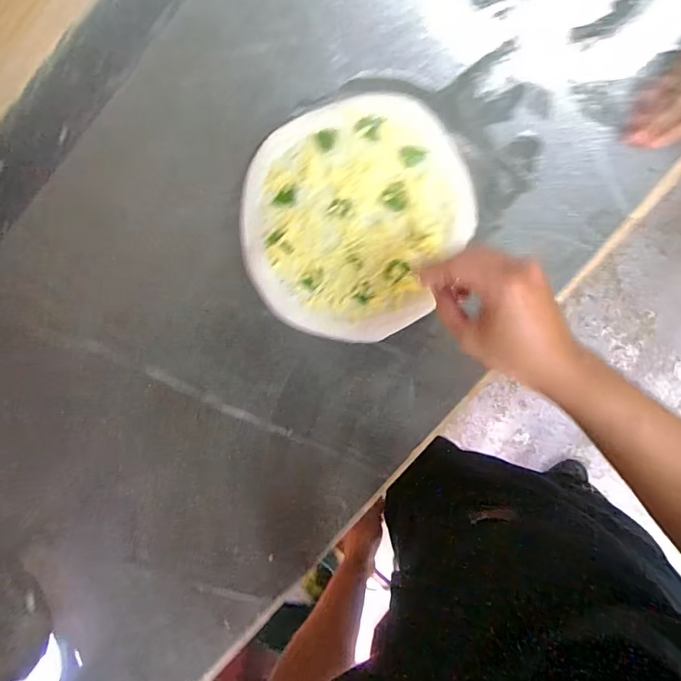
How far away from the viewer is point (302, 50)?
553 millimetres

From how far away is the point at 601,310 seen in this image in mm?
1412

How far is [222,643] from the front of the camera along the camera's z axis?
600 millimetres

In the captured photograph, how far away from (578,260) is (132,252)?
54.8 centimetres

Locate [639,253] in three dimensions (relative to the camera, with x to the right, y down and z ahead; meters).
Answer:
(0.937, -0.272, 1.365)

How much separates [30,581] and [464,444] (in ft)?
3.882

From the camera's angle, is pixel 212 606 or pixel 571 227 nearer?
pixel 571 227

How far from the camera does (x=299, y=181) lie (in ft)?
1.806

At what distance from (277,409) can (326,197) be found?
0.284 meters

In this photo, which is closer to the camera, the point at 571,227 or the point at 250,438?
the point at 571,227

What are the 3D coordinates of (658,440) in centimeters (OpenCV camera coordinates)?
(23.4, 7.4, 32.1)

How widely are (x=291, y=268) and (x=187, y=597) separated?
0.474m

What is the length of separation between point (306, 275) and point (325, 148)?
0.159 m

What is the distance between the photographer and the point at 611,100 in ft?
1.694

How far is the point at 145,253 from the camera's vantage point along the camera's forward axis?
55.1 centimetres

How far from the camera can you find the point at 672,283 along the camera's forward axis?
4.491 feet

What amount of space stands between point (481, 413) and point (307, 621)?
3.354ft

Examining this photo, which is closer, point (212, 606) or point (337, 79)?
point (337, 79)

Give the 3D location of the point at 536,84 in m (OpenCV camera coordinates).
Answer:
(0.235, -0.307, 0.523)

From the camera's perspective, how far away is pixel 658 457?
319 mm

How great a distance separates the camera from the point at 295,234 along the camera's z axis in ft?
1.808
